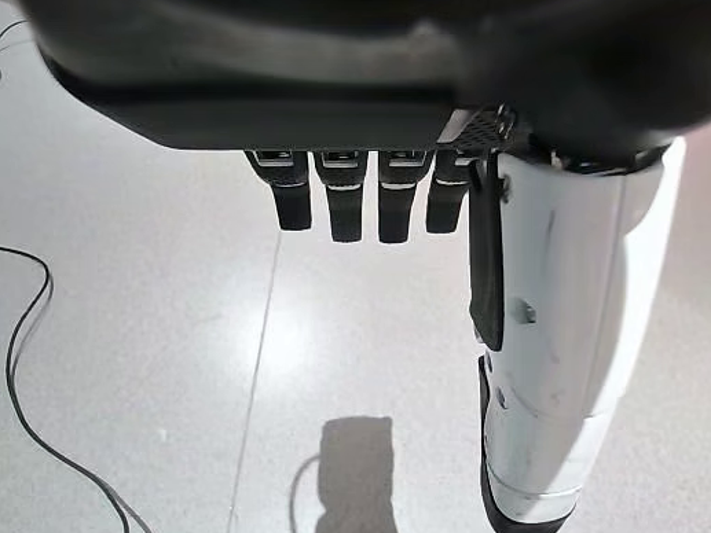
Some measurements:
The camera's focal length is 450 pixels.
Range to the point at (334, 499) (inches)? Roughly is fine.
I'd say 19 inches.
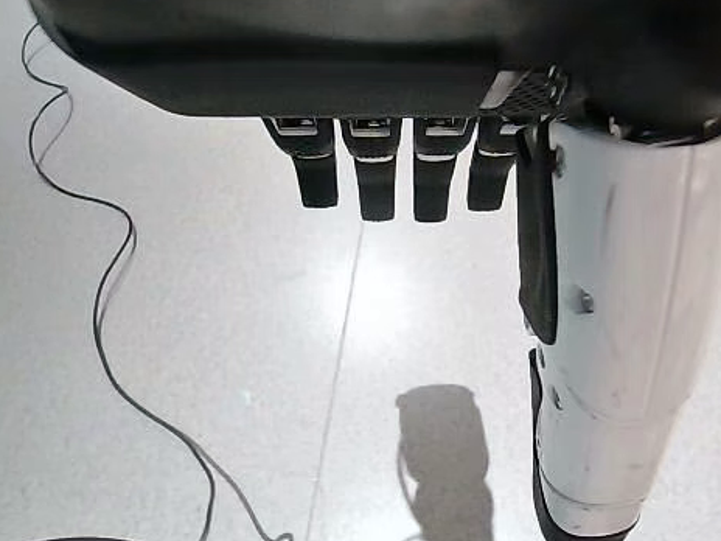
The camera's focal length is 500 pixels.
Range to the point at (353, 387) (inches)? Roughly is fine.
I'd say 22 inches.
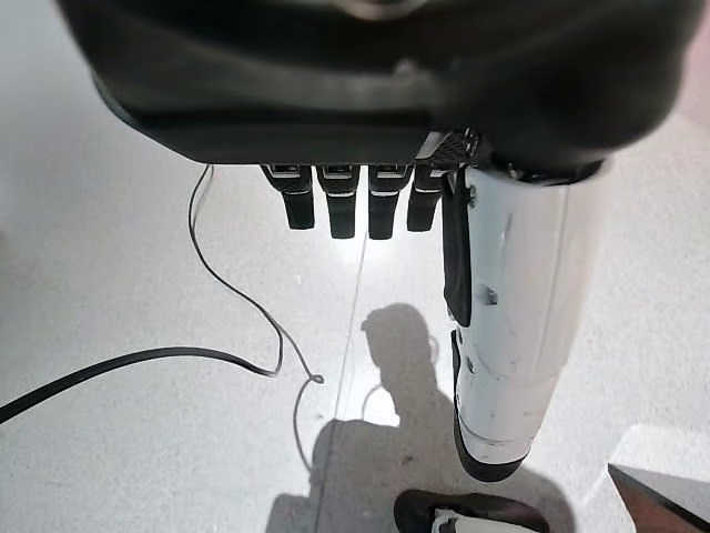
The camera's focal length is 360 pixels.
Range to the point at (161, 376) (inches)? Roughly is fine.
I'd say 20 inches.
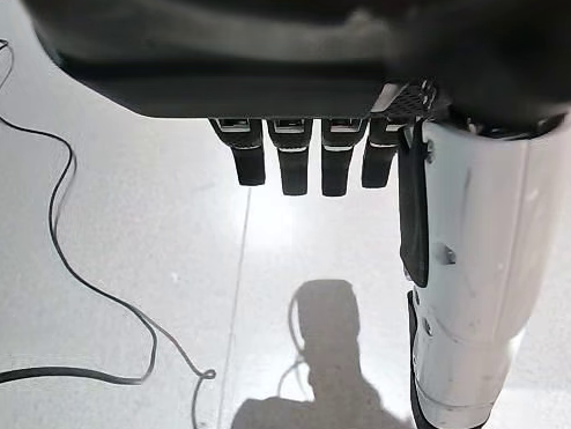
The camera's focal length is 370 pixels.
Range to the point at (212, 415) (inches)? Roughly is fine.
I'd say 18 inches.
